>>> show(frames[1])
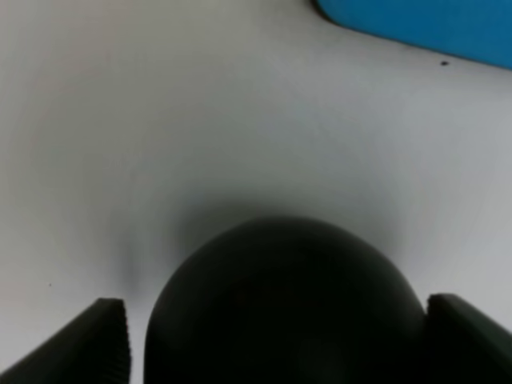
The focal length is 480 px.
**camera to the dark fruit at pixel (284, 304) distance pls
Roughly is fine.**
8 cm

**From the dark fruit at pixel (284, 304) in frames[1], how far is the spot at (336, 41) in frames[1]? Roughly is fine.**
7 cm

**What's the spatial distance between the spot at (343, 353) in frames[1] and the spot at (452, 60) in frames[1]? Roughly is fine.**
8 cm

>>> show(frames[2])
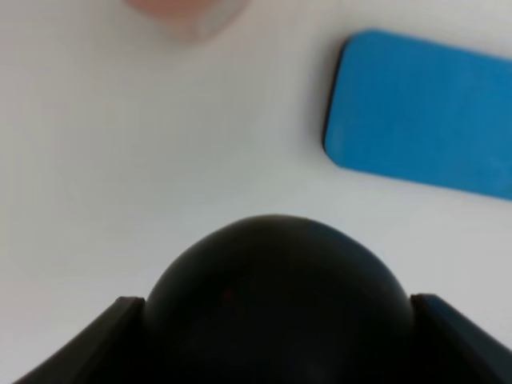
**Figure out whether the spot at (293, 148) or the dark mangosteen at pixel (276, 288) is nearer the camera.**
the dark mangosteen at pixel (276, 288)

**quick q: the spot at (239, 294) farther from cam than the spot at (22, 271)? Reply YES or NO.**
NO

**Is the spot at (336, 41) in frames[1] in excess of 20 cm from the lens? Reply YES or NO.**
NO

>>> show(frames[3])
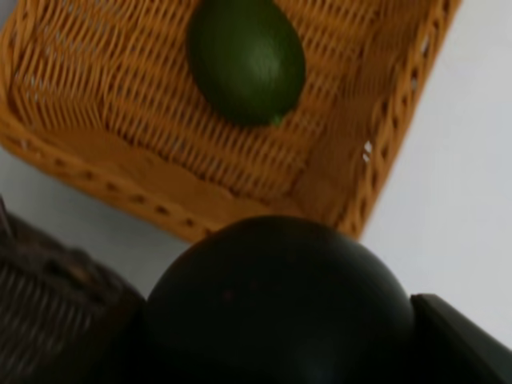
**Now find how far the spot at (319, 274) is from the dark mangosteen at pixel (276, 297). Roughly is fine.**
1 cm

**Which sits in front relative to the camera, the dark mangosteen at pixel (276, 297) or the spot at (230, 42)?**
the dark mangosteen at pixel (276, 297)

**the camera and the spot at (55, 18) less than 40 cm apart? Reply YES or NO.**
YES

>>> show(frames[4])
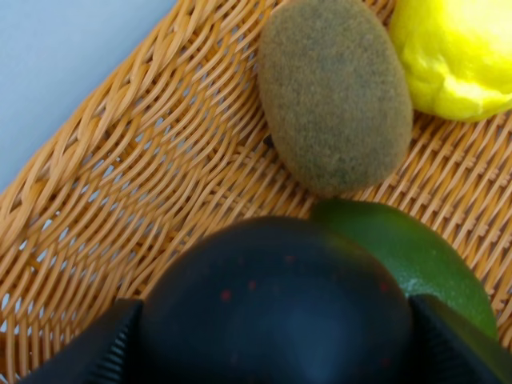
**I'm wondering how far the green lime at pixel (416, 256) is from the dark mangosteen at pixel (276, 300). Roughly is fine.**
7 cm

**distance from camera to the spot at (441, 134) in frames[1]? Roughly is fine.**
13 cm

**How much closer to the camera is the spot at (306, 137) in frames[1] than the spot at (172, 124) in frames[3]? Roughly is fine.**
15 cm

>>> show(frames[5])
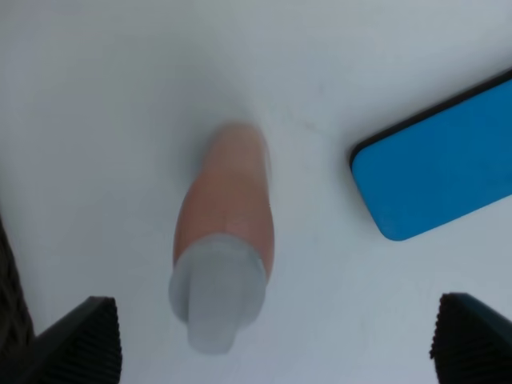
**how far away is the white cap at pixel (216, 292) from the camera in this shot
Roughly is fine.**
13 cm

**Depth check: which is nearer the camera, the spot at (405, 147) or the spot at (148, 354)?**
the spot at (405, 147)

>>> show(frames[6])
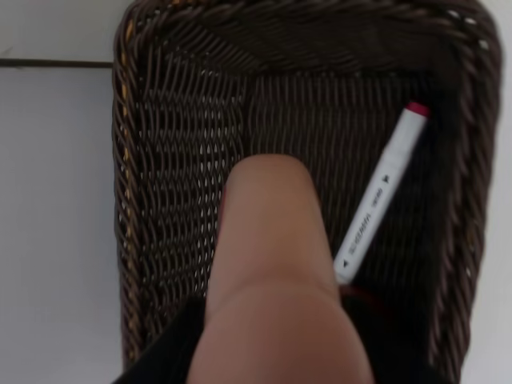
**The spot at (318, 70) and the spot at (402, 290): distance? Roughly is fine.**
14 cm

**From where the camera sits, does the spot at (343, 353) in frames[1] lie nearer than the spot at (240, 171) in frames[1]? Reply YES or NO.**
YES

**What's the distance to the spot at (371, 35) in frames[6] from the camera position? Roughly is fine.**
23 cm

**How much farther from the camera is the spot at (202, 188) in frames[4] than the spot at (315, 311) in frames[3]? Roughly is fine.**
12 cm

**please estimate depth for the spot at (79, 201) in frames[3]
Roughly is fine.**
28 cm

